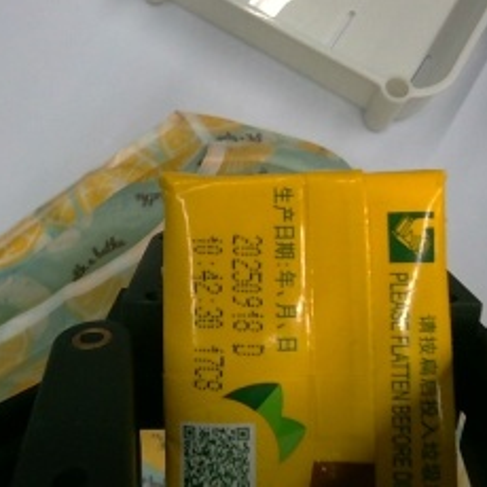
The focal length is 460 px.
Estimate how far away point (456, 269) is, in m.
0.253
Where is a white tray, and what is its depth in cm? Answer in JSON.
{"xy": [377, 37], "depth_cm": 29.1}
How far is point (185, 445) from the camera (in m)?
0.071
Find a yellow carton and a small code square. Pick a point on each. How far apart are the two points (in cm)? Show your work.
Yellow carton: at (310, 397), depth ≈ 7.1 cm
Small code square: at (219, 445), depth ≈ 7.1 cm
Offset in the image plane ≈ 1.6 cm
Depth offset = 7.1 - 7.1 = 0.0 cm
Total distance = √(offset in the image plane² + depth offset²) = √(1.6² + 0.0²) = 1.6 cm
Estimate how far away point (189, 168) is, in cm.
19.5
